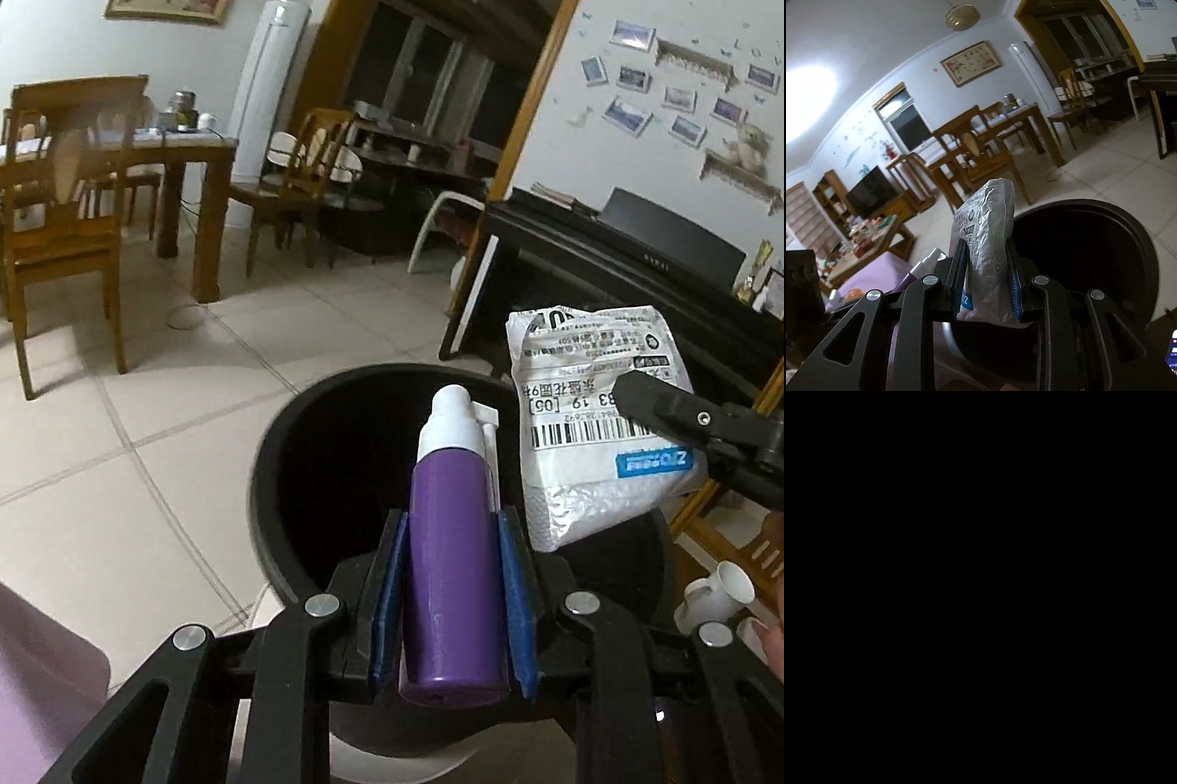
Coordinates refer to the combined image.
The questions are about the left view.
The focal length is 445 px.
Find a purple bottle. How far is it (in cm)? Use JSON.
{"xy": [453, 580], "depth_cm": 9.2}
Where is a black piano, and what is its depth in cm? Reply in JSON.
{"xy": [641, 273], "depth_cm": 155.3}
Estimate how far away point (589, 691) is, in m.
0.061
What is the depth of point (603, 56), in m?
1.664
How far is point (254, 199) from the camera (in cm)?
233.1
